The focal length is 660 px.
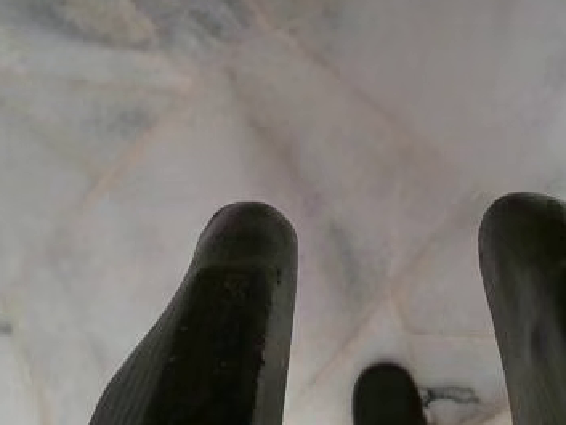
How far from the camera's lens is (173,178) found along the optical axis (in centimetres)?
70.9

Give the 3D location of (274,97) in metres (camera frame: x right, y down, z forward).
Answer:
(-0.007, -0.124, 0.707)

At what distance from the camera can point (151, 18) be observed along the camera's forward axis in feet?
2.400

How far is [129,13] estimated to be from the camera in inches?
28.96

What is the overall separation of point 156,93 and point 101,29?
97 mm

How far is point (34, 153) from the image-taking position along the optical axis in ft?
2.390

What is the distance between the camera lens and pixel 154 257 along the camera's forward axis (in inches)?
27.61

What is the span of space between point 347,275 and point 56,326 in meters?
0.306

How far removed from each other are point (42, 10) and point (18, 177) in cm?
18.9

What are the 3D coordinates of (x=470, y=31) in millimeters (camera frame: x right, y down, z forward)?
(204, -197, 691)

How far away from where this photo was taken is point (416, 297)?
66.7 centimetres

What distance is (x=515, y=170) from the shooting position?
2.194 feet

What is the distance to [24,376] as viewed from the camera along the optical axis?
27.64 inches

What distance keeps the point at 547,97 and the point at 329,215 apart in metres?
0.266

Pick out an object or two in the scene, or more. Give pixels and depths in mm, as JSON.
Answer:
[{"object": "pale marble floor", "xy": [21, 60], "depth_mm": 744}]
